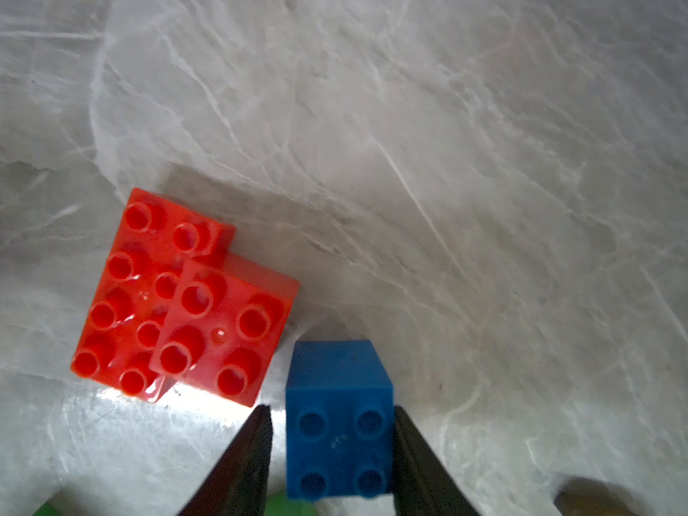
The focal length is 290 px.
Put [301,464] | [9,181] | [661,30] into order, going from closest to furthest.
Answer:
[301,464] < [9,181] < [661,30]

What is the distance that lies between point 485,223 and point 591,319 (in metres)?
0.061

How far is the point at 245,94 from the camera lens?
0.369 feet

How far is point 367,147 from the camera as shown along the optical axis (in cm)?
11.8

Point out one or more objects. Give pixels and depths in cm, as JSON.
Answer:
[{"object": "blue square brick", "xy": [338, 428], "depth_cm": 8.1}]

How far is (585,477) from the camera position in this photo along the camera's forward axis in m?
0.136

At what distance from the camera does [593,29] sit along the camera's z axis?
12.4cm

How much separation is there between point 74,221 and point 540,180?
0.623 feet

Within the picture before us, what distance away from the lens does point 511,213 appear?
0.126 meters

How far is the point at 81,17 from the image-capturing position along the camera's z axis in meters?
0.105

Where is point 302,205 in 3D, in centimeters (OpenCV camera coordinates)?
(-1.7, -2.0, 11.7)

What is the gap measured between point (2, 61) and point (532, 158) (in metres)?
0.212

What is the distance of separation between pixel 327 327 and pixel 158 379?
63mm

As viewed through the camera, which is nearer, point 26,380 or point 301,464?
point 301,464

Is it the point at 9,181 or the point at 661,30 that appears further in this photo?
the point at 661,30

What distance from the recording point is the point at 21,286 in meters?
0.108

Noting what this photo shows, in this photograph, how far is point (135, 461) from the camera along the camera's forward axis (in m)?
0.117

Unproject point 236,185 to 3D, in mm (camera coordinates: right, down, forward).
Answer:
(-43, -27, 114)
